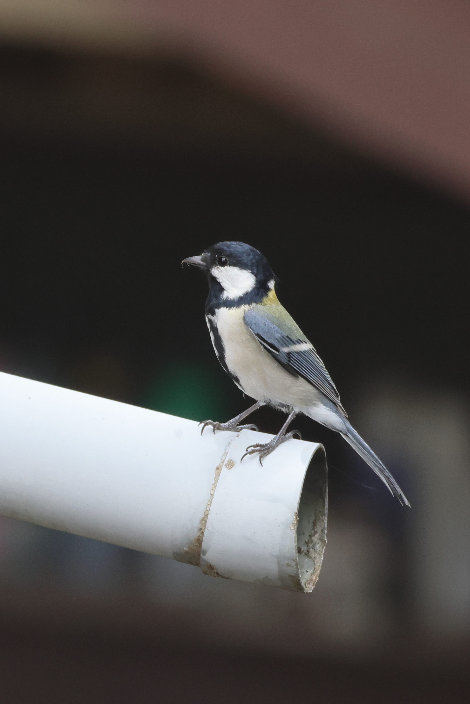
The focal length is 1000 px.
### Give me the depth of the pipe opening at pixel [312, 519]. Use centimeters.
35.2 centimeters

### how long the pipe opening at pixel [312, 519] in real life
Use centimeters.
5.1 centimeters

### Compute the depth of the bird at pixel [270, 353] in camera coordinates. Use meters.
0.473 meters

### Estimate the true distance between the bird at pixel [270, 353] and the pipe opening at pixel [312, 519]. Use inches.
5.3 inches

